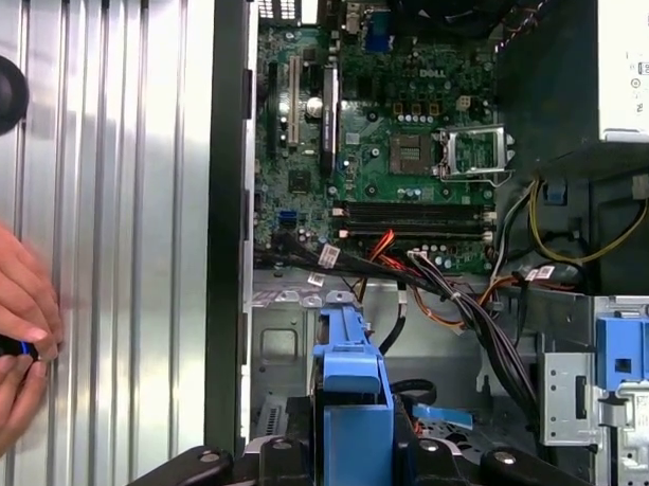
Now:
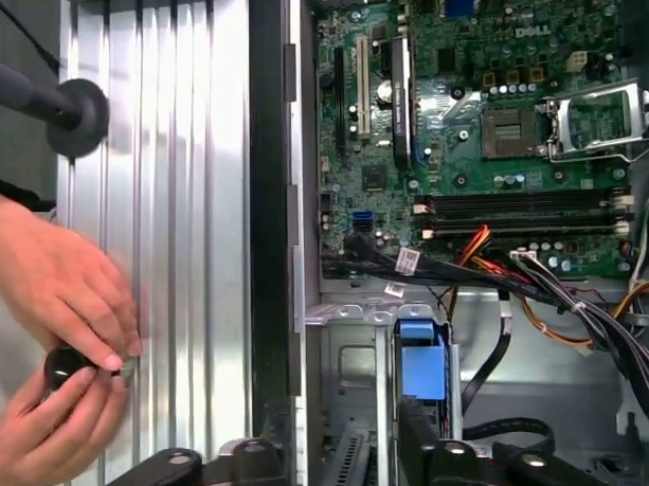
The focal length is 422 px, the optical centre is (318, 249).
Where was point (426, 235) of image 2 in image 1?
[342, 234]
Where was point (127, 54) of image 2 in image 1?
[50, 36]
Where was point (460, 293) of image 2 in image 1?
[368, 284]
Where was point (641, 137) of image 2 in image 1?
[503, 169]
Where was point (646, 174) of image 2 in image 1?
[506, 196]
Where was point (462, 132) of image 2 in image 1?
[374, 150]
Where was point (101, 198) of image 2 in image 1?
[16, 182]
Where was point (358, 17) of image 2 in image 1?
[291, 37]
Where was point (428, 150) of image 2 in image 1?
[346, 162]
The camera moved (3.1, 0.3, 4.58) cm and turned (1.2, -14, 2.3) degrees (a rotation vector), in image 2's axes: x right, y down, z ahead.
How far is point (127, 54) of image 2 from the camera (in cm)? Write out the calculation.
Same point in image 1: (50, 36)
Lens distortion: small
With the camera's turn undone = (50, 36) rotated by (-1.2, 14, -2.3) degrees = (172, 78)
Shift in x = 172 - 127 = 45 px
Pixels from centre = 172 - 318 = -146 px
Depth = (focal length × move right - pixels from centre × move ahead) / shift = (422 × 3.1 - (-146) × 4.58) / 45 = (1308.2 - (-668.68)) / 45 = 1976.88 / 45 = 43.9 cm
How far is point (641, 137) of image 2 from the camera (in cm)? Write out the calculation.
Same point in image 1: (503, 169)
Lens distortion: small
With the camera's turn undone = (503, 169) rotated by (-1.2, 14, -2.3) degrees = (639, 156)
Shift in y = 156 - 137 = 19 px
Pixels from centre = 156 - 249 = -93 px
Depth = (focal length × move down - pixels from centre × move ahead) / shift = (422 × 0.3 - (-93) × 4.58) / 19 = (126.6 - (-425.94)) / 19 = 552.54 / 19 = 29.1 cm
